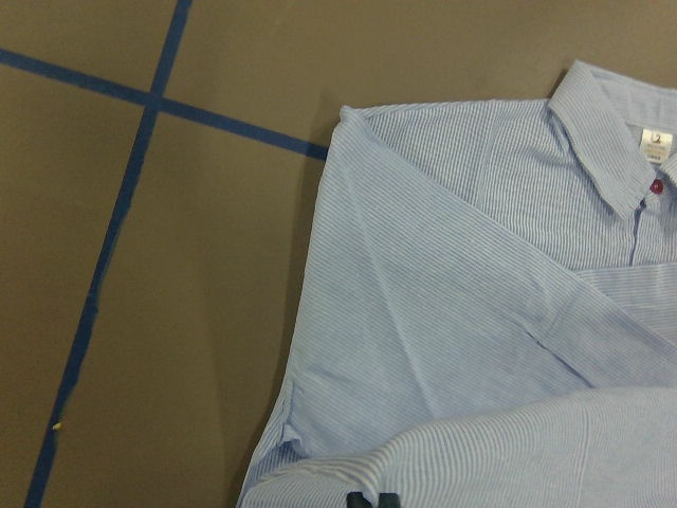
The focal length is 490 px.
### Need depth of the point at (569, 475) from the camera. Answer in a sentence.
The distance between the lens and the point at (569, 475) is 27.6 centimeters.

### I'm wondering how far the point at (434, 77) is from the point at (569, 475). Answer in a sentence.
A string stretched from the point at (569, 475) to the point at (434, 77) would measure 27.7 centimeters.

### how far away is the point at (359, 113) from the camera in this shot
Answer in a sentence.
The point at (359, 113) appears at a camera distance of 35.3 centimeters.

